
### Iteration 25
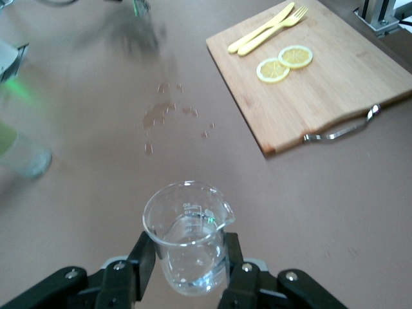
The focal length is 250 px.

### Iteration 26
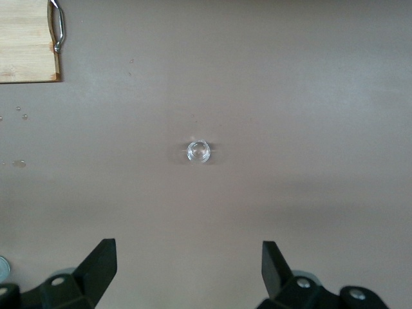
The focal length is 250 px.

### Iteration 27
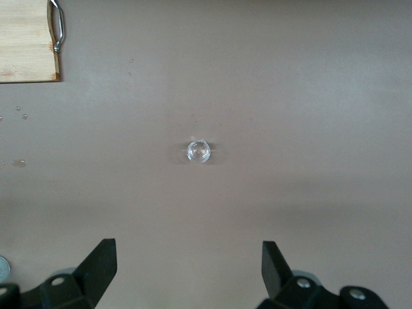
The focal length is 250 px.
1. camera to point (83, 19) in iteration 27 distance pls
532 millimeters
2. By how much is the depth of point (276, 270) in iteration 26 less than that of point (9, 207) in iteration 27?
474 millimeters
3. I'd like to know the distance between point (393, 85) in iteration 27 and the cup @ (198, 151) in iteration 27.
461 millimeters
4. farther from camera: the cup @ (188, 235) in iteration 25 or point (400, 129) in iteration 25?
Point (400, 129) in iteration 25
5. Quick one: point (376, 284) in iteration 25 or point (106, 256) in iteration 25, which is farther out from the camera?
Point (106, 256) in iteration 25
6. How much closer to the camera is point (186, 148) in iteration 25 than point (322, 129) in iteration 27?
128 millimeters
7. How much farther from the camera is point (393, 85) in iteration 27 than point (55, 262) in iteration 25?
147 millimeters
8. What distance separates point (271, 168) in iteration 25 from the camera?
368 millimeters
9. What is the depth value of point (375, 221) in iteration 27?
598 millimeters
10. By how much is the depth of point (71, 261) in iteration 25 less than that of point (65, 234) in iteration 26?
205 millimeters
